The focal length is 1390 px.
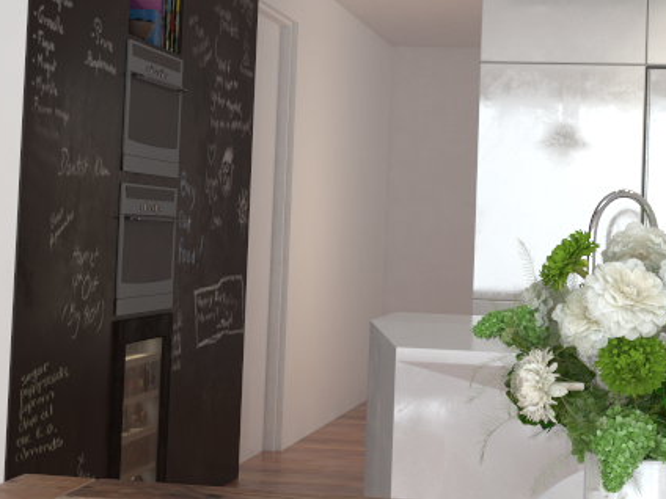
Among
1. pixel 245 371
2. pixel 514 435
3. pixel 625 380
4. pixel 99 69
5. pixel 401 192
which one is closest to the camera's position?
pixel 625 380

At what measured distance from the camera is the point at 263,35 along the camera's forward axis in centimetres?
697

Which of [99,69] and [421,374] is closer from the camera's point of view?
[421,374]

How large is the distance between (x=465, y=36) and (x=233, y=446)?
404 cm

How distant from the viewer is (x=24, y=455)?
4.23m

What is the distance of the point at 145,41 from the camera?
5.05 m

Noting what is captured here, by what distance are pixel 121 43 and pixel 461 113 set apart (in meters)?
5.40

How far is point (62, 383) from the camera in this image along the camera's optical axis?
4.47 metres

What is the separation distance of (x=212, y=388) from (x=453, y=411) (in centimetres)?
274

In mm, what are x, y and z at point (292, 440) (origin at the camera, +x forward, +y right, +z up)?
(7577, -211, -1019)

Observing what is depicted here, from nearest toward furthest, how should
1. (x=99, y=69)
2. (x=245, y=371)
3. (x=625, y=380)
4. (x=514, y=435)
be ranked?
(x=625, y=380) → (x=514, y=435) → (x=99, y=69) → (x=245, y=371)

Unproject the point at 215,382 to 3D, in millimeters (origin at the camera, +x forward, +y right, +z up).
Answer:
(6109, -503, -570)

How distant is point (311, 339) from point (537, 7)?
10.3ft

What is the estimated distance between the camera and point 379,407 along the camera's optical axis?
373cm

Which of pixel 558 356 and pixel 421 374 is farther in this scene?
pixel 421 374

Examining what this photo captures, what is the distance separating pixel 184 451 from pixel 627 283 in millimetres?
4309

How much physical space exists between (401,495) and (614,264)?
6.42 ft

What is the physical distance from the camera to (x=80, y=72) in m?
4.49

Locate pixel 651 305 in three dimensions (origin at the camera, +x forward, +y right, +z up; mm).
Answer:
(1576, 362, -63)

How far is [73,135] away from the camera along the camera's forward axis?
4.46 m

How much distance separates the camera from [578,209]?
17.2 feet

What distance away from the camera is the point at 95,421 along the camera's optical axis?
4763 millimetres

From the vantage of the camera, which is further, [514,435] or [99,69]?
[99,69]
